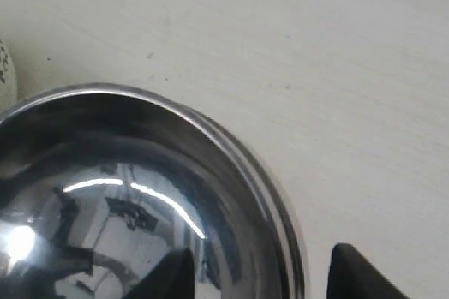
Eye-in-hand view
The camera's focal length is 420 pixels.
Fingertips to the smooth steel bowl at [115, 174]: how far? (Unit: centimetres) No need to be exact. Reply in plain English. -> The fingertips are 7 cm from the smooth steel bowl.
